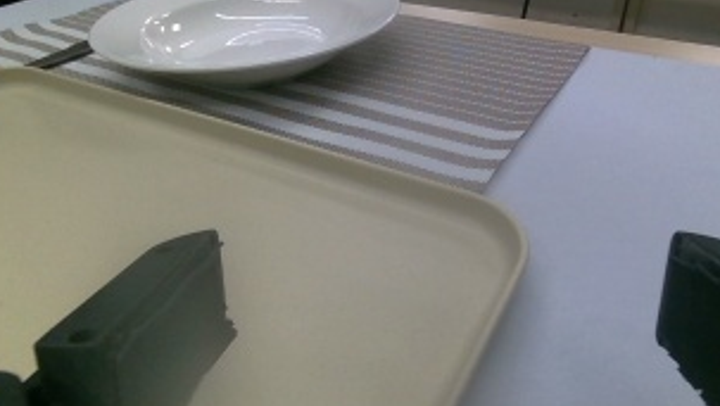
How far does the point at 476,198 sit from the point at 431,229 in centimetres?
2.3

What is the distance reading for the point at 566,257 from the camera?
19.9 centimetres

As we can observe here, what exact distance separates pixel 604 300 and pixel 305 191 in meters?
0.135

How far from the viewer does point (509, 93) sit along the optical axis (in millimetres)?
311

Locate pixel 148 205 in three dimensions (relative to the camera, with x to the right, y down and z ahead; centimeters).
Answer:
(-9.6, 0.1, 24.2)

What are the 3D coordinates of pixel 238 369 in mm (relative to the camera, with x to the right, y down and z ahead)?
(-39, 54, 168)

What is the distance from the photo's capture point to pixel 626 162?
9.74 inches

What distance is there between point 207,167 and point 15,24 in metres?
0.340

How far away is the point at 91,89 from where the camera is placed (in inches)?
12.99

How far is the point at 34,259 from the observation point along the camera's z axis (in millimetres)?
217

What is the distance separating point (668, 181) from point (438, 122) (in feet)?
0.395

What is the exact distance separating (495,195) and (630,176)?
0.224ft

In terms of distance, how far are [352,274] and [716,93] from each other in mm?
258

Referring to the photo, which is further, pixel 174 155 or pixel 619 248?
pixel 174 155

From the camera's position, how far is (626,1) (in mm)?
1260

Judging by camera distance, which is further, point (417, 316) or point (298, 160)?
point (298, 160)

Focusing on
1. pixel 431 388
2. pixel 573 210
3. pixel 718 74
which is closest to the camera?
pixel 431 388

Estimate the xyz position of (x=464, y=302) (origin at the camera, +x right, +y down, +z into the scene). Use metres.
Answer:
(0.037, 0.036, 0.182)

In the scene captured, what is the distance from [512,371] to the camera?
0.161 metres

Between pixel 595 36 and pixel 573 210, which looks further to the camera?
pixel 595 36

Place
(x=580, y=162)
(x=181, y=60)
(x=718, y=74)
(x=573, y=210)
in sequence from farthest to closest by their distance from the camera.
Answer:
(x=181, y=60), (x=718, y=74), (x=580, y=162), (x=573, y=210)

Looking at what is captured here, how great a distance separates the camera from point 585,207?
22.2cm

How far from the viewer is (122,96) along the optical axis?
12.47 inches
